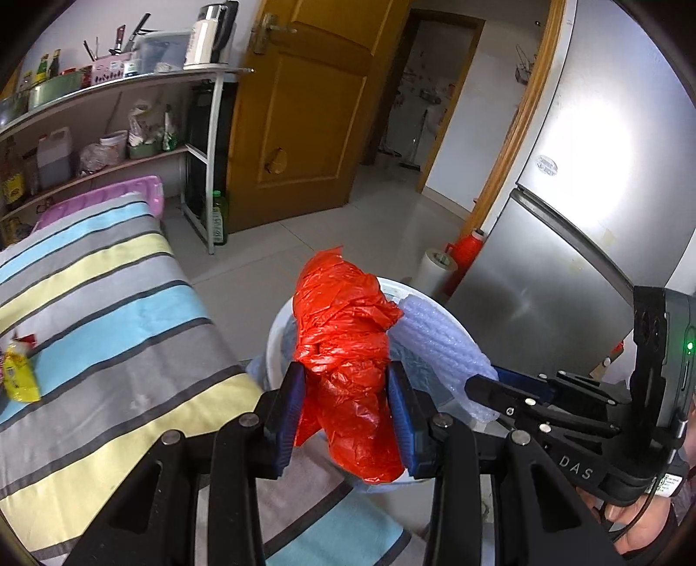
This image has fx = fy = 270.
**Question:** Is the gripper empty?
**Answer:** No, it isn't.

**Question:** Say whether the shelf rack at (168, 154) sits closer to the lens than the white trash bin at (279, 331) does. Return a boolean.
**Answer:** false

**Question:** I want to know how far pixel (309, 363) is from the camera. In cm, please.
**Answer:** 11.2 cm

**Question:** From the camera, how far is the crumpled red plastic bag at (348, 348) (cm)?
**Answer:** 11.0 cm

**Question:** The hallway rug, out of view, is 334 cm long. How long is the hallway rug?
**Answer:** 334 cm

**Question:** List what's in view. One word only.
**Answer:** Door

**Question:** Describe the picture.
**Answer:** A black gripper holds a crumpled red plastic bag over a white bin beside a striped cloth, with a wooden door and a silver fridge behind.

